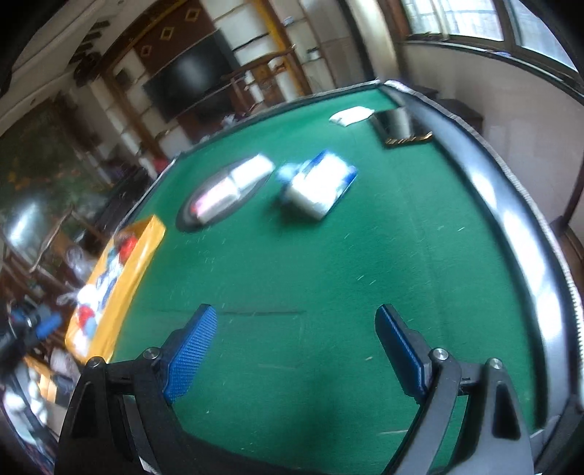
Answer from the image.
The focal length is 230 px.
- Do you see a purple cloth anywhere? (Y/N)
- N
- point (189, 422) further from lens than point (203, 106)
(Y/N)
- N
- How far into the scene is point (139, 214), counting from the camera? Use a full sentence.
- In camera coordinates, point (139, 214) has a depth of 57.9 cm.
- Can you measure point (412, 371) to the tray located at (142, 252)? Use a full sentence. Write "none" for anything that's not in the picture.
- Point (412, 371) and the tray located at (142, 252) sit about 40.8 cm from each other.
